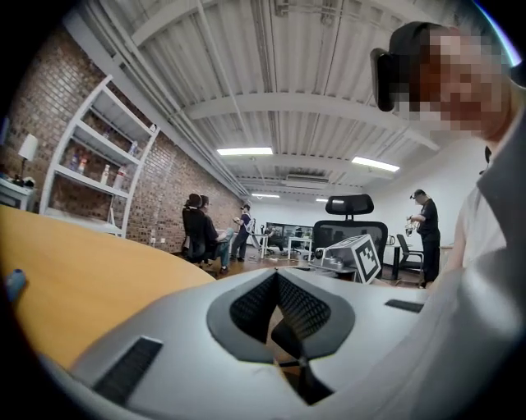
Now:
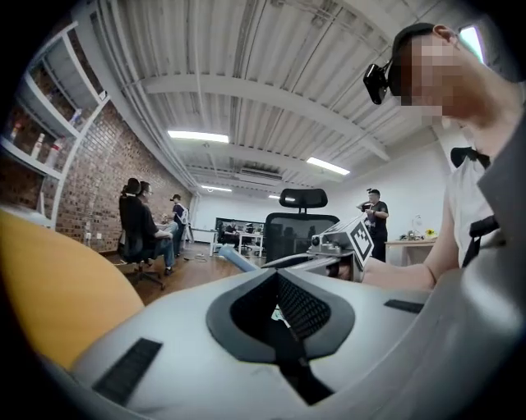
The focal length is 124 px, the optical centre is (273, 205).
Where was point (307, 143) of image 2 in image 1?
[349, 142]
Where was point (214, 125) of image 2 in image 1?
[257, 139]
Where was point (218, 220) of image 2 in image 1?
[268, 224]
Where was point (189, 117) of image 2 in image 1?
[233, 135]
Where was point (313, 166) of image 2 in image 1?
[359, 166]
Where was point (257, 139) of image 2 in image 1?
[299, 146]
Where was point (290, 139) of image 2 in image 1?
[332, 141]
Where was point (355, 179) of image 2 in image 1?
[406, 175]
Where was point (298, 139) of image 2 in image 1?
[340, 140]
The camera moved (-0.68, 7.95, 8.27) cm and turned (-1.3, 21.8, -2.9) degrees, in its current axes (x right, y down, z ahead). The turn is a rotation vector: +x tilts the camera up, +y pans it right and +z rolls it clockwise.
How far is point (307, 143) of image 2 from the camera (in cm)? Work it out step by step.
In image 1: (349, 142)
Lens distortion: too large to triangulate
Depth by eye ≈ 293.4 cm
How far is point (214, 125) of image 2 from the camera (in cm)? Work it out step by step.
In image 1: (257, 139)
Lens distortion: too large to triangulate
Depth by eye ≈ 245.5 cm
